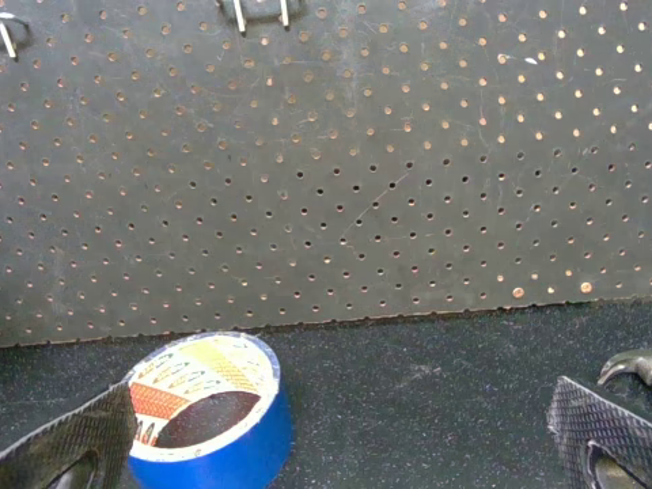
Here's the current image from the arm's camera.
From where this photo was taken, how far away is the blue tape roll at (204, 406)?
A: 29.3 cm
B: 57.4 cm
A
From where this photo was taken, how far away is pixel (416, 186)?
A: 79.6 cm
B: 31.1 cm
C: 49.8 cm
B
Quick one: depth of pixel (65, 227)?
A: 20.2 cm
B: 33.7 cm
B
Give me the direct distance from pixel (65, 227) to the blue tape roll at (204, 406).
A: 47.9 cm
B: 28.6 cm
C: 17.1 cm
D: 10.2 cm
C
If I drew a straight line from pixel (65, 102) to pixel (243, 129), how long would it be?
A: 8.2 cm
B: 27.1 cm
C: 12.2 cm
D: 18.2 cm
C
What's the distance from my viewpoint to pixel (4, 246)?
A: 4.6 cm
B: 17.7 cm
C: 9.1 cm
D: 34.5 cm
D
